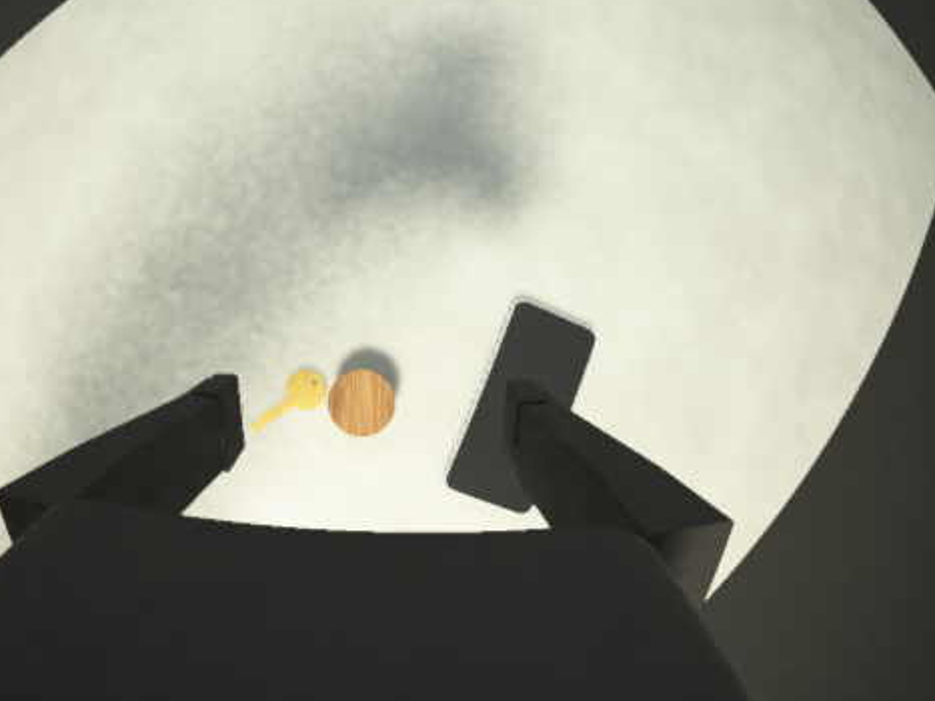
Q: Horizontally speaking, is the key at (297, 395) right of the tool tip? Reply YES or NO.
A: NO.
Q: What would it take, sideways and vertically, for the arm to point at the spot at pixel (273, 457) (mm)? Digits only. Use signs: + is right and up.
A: -81, -107
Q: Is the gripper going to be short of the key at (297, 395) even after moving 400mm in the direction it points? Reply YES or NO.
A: NO.
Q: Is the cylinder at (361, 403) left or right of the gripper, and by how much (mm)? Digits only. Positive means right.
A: -19
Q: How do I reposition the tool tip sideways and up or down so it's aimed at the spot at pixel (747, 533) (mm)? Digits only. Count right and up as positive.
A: 298, -197
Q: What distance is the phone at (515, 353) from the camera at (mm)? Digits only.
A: 337
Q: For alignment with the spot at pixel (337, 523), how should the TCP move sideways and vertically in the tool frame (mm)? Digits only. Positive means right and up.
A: -38, -150
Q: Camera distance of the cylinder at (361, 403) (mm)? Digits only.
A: 308
